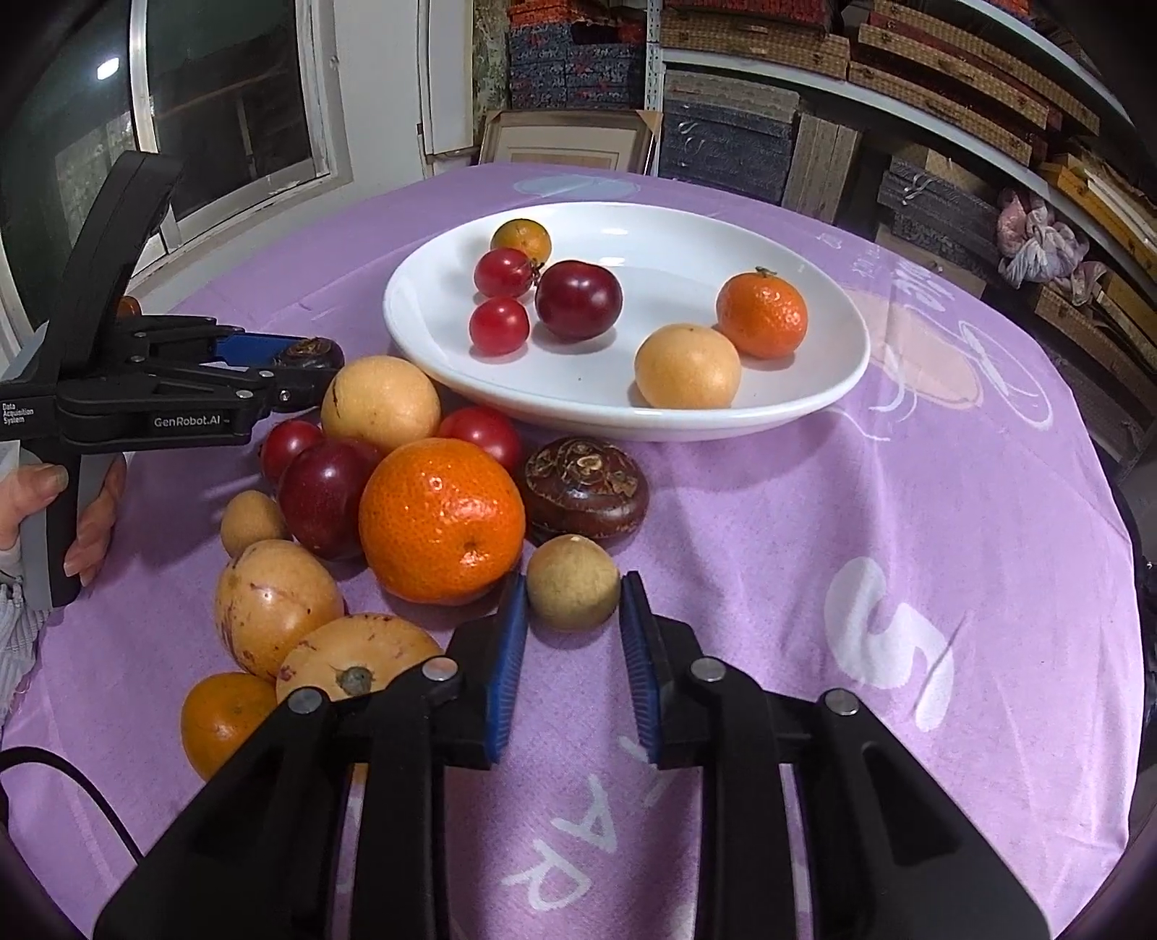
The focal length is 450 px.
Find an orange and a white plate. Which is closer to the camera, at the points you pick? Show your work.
Orange: at (440, 517), depth ≈ 10.6 cm
White plate: at (672, 259), depth ≈ 28.6 cm
Depths: 10.6 < 28.6
Answer: orange
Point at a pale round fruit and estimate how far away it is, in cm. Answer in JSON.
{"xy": [685, 366], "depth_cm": 15.6}
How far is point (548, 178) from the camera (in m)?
0.53
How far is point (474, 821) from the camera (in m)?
0.09
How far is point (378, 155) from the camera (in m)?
1.05
